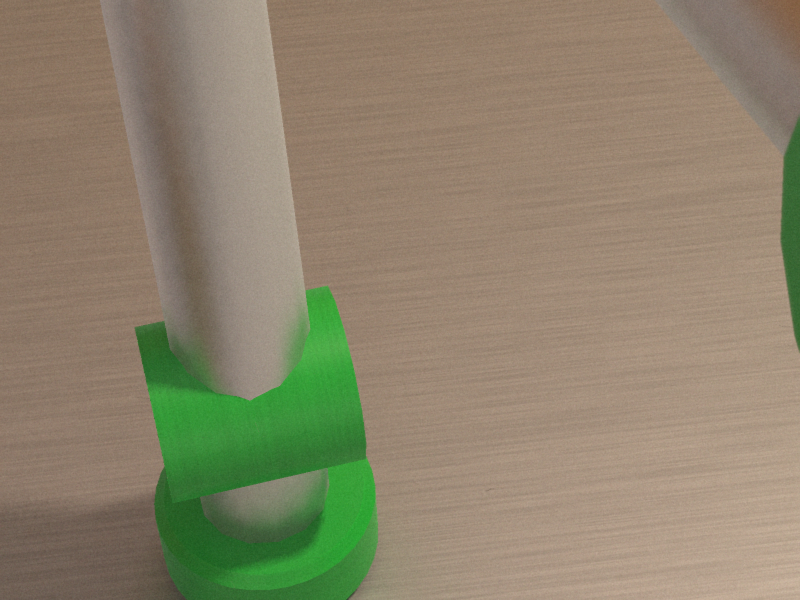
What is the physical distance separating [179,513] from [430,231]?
7.64 inches

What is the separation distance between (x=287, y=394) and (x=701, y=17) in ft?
1.23

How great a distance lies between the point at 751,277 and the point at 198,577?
0.27 metres

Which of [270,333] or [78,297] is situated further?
[78,297]

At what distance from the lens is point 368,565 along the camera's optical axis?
70.2 centimetres

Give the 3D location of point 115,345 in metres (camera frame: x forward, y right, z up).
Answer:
(0.783, -0.117, -0.019)

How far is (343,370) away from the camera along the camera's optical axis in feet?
2.04

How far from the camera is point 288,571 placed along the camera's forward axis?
26.34 inches

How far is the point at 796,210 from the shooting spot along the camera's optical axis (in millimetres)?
255

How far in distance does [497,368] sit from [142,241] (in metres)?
0.17

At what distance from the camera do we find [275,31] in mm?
905

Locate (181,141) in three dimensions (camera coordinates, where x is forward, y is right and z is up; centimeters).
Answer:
(55.0, -6.3, 4.6)

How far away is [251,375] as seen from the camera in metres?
0.61

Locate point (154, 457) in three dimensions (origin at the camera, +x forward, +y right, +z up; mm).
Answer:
(746, -97, -62)

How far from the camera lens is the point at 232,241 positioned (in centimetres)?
57.5

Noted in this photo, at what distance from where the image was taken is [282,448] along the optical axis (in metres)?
0.63

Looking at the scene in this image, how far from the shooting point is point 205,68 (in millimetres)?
534

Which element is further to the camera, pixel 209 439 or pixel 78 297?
pixel 78 297

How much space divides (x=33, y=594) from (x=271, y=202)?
0.21 m

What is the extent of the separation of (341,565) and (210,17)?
0.765ft

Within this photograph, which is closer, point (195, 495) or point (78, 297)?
point (195, 495)
